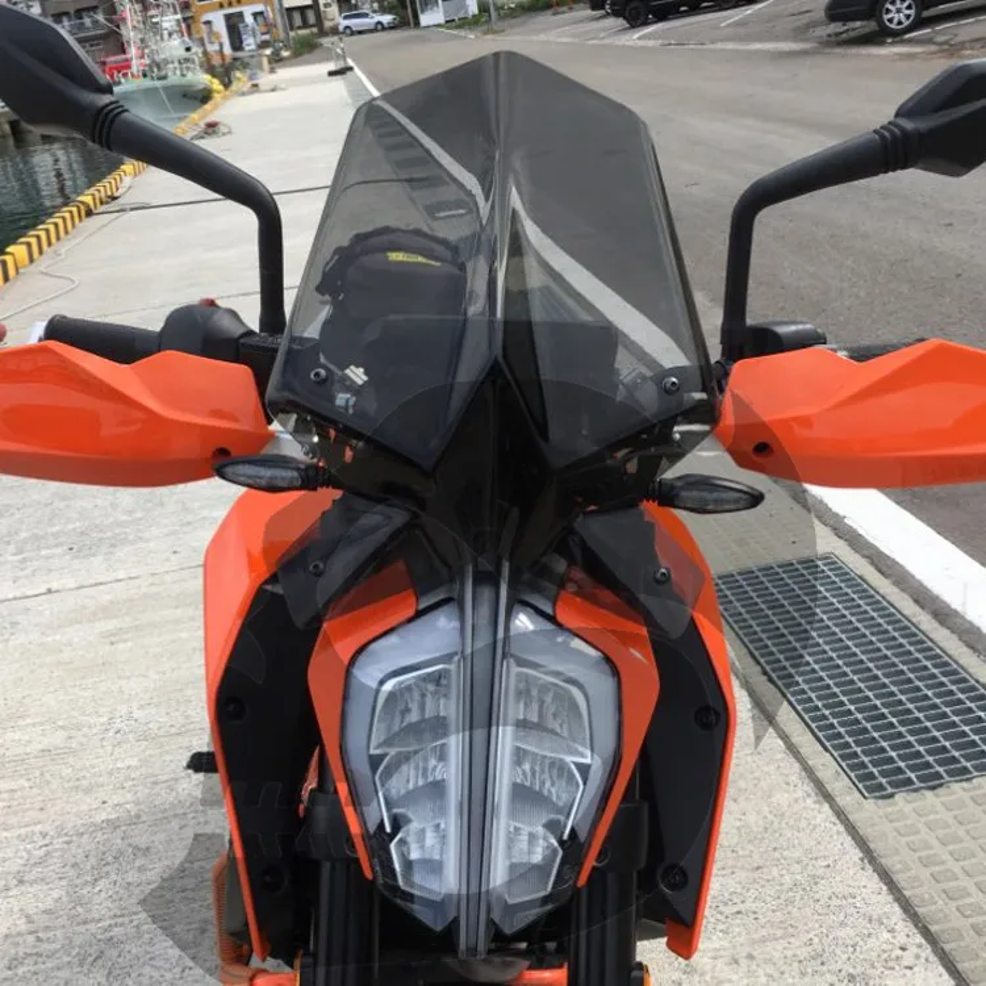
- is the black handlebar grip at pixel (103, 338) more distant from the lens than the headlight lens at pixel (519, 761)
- Yes
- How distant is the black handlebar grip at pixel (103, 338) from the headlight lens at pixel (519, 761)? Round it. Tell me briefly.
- Just about 0.7m.
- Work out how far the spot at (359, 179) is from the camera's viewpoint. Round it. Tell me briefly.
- I'd say 1.4m.
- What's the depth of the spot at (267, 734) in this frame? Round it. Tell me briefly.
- Somewhere near 1.4m.
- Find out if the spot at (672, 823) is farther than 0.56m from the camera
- Yes
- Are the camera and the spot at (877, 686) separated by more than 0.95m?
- Yes
